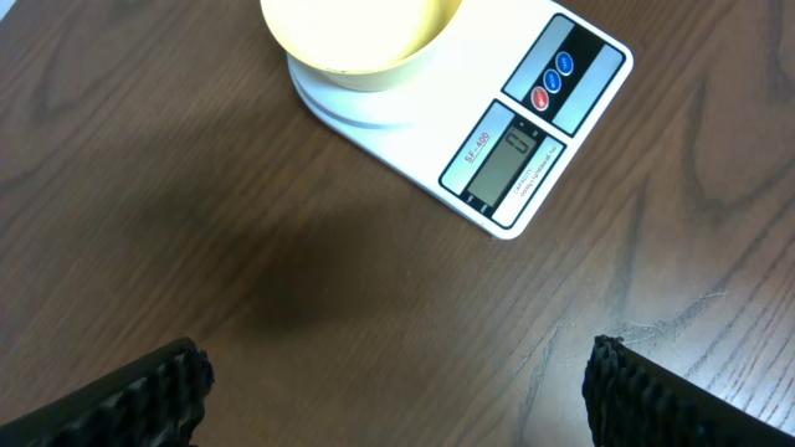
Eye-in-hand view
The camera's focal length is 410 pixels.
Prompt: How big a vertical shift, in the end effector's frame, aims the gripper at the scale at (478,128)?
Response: Up by 1.3 centimeters

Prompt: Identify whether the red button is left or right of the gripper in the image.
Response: Right

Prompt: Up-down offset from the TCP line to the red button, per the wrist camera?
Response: Up by 3.3 centimeters

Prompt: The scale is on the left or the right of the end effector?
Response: Right

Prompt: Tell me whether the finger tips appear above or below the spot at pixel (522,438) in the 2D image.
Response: Above

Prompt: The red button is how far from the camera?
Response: About 26.0 centimeters

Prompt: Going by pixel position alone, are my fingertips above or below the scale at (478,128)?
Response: Below

